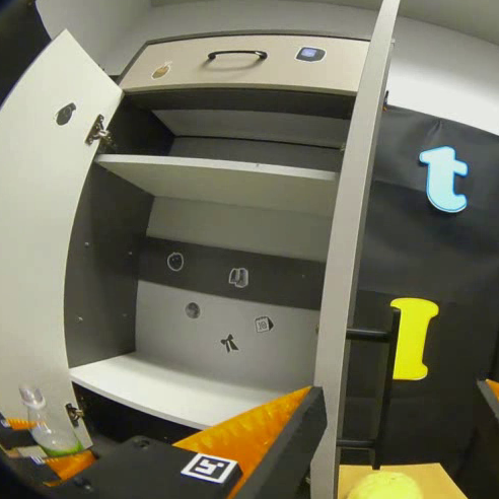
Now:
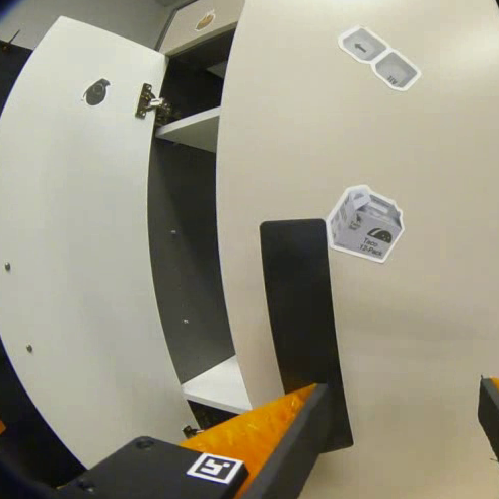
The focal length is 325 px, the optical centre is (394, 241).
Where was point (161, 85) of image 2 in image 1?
[111, 119]
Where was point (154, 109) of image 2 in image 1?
[100, 138]
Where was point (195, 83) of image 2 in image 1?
[137, 121]
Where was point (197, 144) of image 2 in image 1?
[127, 177]
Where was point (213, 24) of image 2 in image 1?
[166, 78]
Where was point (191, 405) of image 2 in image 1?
[74, 387]
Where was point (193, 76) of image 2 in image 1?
[137, 114]
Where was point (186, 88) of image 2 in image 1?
[128, 125]
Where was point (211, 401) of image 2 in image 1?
[89, 387]
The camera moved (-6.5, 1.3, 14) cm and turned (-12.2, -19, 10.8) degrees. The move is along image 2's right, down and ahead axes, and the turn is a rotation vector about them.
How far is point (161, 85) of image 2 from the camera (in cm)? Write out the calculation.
Match in image 1: (111, 119)
Lens distortion: too large to triangulate
Depth ≈ 34.5 cm
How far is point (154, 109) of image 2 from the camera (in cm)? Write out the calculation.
Match in image 1: (100, 138)
Lens distortion: too large to triangulate
Depth ≈ 33.9 cm
